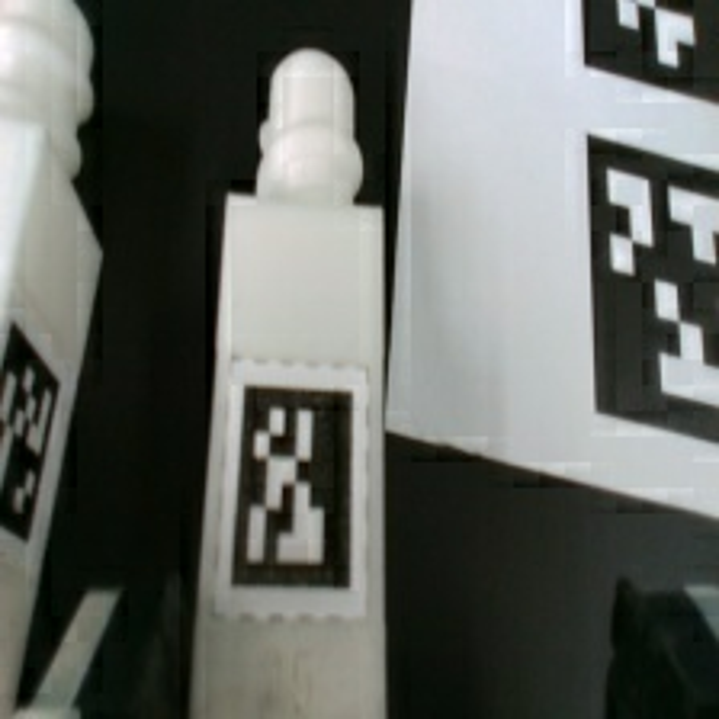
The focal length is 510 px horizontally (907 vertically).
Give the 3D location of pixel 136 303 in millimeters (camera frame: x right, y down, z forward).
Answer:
(-56, -7, 124)

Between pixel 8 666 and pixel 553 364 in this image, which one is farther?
pixel 553 364

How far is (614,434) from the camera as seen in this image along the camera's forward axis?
0.126m

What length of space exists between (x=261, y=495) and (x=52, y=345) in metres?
0.056

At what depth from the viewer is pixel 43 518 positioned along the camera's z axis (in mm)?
109

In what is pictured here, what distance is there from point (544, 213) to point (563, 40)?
0.117 feet

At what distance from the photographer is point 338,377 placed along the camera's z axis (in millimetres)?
92

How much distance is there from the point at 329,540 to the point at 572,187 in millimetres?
96

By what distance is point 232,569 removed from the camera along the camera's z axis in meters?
0.082

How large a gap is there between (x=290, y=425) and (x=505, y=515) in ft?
0.191

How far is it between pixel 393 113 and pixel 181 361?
0.223 feet

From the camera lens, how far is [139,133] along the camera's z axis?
0.135 metres

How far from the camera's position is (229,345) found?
0.299ft

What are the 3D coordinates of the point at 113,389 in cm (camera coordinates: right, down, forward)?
(-5.9, 0.5, 11.9)

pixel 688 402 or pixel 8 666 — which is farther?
pixel 688 402

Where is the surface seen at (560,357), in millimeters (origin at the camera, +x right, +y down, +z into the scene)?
(50, 1, 130)

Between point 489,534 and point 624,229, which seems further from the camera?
point 624,229

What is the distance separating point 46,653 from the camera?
106mm

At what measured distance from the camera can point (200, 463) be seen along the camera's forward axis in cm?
11.7

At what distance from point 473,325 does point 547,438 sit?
2.4 centimetres

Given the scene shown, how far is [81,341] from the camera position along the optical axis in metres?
0.119
